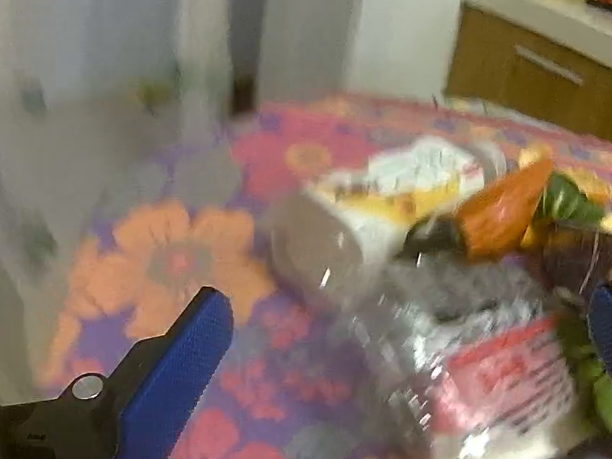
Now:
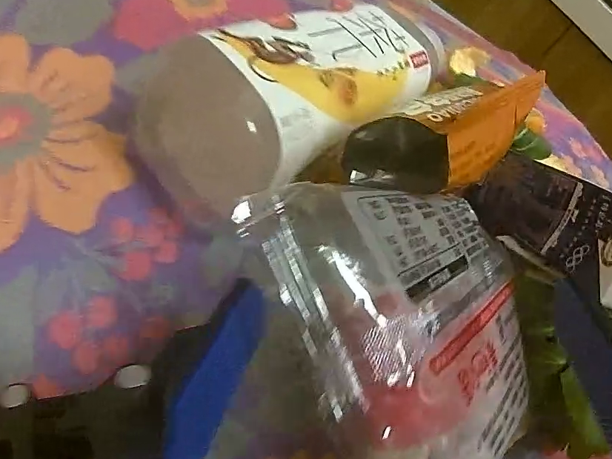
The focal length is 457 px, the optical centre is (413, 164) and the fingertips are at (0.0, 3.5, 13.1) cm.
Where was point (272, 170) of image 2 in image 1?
[358, 267]
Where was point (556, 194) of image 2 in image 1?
[587, 246]
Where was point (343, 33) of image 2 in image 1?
[403, 169]
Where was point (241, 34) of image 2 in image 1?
[330, 186]
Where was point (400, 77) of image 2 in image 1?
[452, 188]
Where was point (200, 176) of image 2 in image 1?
[322, 281]
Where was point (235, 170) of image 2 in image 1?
[338, 273]
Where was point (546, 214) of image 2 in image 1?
[586, 264]
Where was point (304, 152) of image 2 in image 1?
[379, 252]
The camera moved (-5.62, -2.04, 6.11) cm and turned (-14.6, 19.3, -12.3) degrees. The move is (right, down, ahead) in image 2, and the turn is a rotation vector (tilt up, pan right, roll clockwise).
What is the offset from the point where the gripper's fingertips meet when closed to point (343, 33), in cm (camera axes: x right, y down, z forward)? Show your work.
In image 1: (403, 169)
Lens distortion: small
With the camera's turn undone = (403, 169) rotated by (14.6, -19.3, 12.3) degrees = (252, 26)
Disparity in x = 252 - 343 = -91 px
Pixels from centre = 252 - 413 = -161 px
Depth = (focal length × move right - pixels from centre × move ahead) / disparity = (457 × (-5.62) - (-161) × 6.11) / (-91) = (-2568.34 - (-983.71)) / (-91) = -1584.63 / (-91) = 17.4 cm
Right of the camera ≈ -2.8 cm
Down from the camera ≈ -5.2 cm
From the fingertips = (right, down, depth) - fingertips = (-2.8, -5.2, 17.4) - (0.0, 3.5, 13.1) = (-2.8, -8.7, 4.3) cm
Is that point where the fingertips would close? no
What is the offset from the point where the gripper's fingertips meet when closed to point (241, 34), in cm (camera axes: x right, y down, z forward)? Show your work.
In image 1: (330, 186)
Lens distortion: too large to triangulate
Depth ≈ 14.4 cm
Right of the camera ≈ -5.9 cm
Down from the camera ≈ -4.4 cm
From the fingertips = (right, down, depth) - fingertips = (-5.9, -4.4, 14.4) - (0.0, 3.5, 13.1) = (-5.9, -7.9, 1.3) cm
Is that point where the fingertips would close? no
